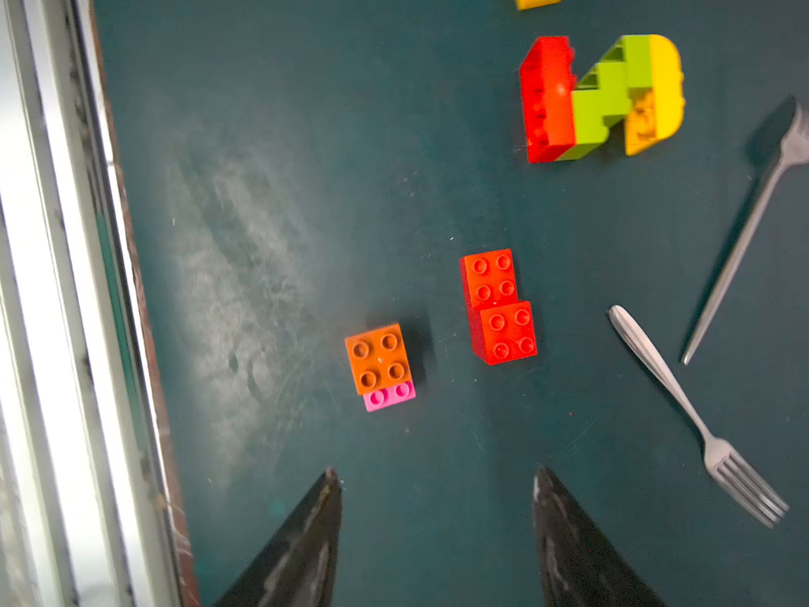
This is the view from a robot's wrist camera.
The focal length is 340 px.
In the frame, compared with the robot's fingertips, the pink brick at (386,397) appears higher.
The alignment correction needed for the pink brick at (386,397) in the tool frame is 2.8 cm left and 5.9 cm down.
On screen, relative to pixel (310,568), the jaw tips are higher.
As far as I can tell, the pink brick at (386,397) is 21.3 cm from the camera.
